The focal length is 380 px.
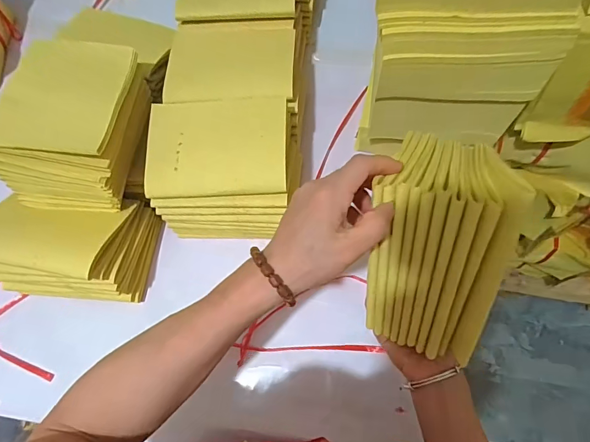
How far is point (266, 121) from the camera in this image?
16.74 inches

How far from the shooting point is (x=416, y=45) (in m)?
0.344

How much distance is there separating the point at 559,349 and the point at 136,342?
4.822 ft

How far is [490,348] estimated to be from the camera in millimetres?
1293

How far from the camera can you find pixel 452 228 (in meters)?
0.275

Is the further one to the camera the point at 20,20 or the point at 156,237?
the point at 20,20

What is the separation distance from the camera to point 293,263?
26.4cm

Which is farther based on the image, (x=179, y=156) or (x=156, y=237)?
(x=156, y=237)

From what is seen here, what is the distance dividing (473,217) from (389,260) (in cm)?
7.4

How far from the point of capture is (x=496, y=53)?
0.334 metres

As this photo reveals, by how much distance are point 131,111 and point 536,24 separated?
40.6 centimetres

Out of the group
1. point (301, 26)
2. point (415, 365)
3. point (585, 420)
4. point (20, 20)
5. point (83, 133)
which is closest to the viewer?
point (415, 365)

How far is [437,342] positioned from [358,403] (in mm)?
162

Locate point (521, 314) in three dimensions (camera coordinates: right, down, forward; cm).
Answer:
(78.8, 32.7, 131.1)

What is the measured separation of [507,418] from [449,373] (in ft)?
3.760

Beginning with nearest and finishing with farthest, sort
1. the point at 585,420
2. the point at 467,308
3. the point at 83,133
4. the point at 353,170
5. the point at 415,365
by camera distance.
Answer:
1. the point at 353,170
2. the point at 467,308
3. the point at 415,365
4. the point at 83,133
5. the point at 585,420

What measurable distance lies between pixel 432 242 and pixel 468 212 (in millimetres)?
36

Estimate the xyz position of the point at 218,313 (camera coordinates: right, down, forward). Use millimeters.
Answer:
(-55, 67, 273)

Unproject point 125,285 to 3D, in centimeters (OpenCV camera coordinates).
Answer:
(-20.6, 7.8, 45.8)

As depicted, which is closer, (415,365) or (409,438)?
(415,365)

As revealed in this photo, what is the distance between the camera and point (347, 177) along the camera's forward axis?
265 mm

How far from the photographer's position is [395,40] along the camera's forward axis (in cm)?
34.4

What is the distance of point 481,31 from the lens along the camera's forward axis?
322 mm
